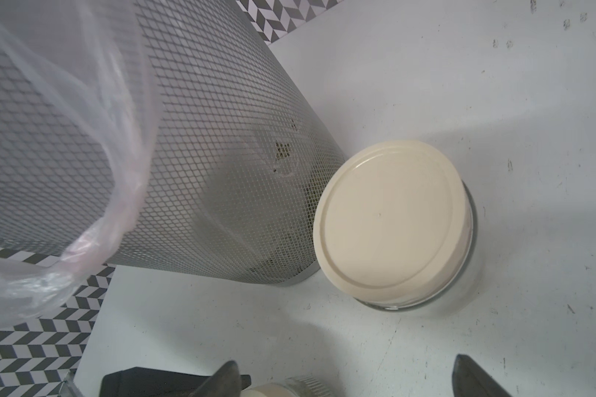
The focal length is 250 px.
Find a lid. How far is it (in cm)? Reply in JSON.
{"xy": [392, 229], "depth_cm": 12.1}
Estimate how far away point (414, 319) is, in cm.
20.6
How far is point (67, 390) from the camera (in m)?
0.523
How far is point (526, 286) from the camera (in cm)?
17.5
